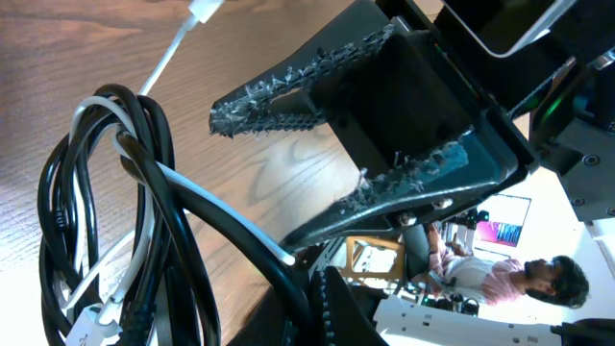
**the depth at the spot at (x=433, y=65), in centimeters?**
Around 12.2 centimeters.

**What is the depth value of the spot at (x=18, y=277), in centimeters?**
Around 21.0 centimeters.

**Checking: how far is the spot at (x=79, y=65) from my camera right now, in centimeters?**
Around 22.0 centimeters.

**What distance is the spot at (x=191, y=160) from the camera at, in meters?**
Around 0.316 meters.

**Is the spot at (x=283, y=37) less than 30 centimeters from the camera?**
No.

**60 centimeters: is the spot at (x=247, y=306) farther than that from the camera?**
No.

